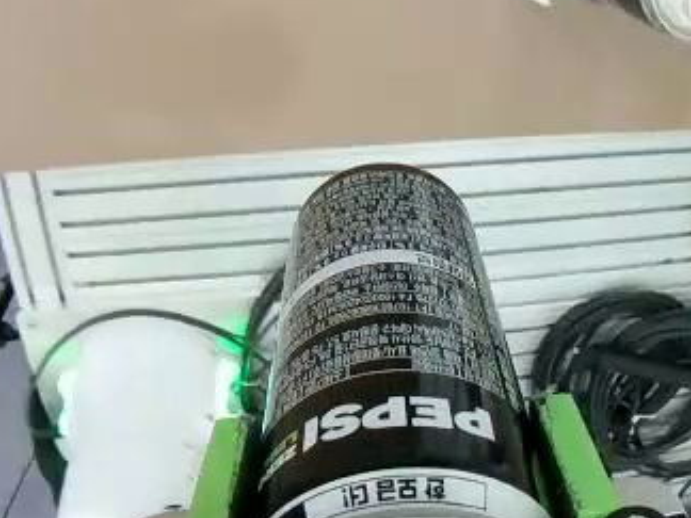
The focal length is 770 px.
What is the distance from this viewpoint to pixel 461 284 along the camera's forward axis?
0.538ft

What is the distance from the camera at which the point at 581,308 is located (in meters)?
0.739

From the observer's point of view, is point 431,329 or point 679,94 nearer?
point 431,329

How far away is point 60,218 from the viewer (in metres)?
0.651

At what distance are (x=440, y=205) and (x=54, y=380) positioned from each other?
0.610m

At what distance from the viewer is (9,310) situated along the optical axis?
49.37 inches

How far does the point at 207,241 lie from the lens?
26.35 inches

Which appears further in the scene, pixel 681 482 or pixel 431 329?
pixel 681 482

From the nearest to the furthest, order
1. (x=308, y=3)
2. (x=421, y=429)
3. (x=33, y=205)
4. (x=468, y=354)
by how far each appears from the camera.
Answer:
(x=421, y=429) < (x=468, y=354) < (x=308, y=3) < (x=33, y=205)

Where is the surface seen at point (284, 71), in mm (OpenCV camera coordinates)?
(-38, -113, 457)

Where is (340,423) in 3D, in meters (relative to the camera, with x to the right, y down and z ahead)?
(-0.001, 0.027, 0.125)

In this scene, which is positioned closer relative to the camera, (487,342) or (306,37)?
(487,342)

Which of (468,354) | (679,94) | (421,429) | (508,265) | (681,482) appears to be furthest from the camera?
(681,482)

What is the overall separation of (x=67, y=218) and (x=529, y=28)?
423 mm

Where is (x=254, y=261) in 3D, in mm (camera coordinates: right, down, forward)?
(-80, 2, 681)

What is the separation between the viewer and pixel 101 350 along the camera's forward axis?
674 millimetres

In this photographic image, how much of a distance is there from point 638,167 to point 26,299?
0.580 m

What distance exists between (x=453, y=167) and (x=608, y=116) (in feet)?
0.615

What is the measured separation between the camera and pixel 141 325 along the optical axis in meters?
0.686

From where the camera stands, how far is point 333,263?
17.1cm

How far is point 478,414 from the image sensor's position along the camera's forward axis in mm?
127

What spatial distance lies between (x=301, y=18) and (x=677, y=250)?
47.2cm
